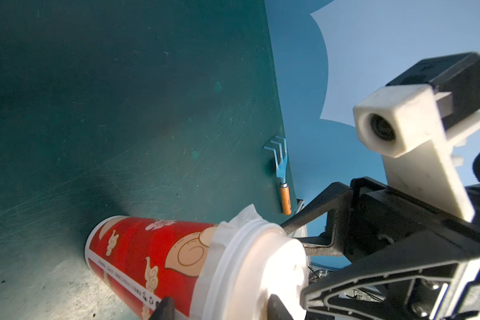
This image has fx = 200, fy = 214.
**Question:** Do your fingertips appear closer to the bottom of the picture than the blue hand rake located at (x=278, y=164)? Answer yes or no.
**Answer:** yes

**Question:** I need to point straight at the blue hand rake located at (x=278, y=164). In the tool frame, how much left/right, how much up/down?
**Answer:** 14.2 cm to the right, then 9.4 cm down

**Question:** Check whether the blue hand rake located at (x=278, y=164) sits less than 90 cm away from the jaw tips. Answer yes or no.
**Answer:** yes

